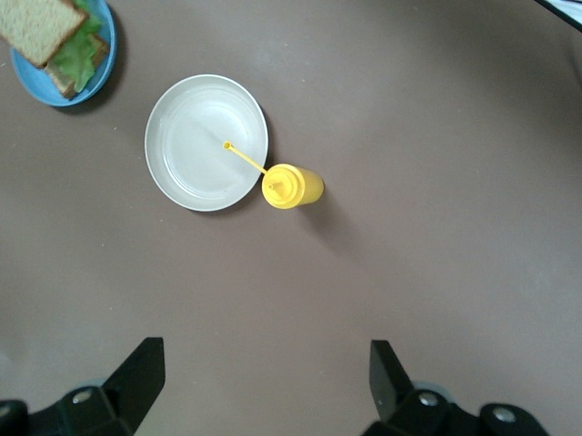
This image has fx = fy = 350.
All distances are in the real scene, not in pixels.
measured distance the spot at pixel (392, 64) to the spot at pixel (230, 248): 0.351 meters.
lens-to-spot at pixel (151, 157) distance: 0.540 meters.
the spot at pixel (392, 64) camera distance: 0.470 meters.
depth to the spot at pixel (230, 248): 0.544 meters.
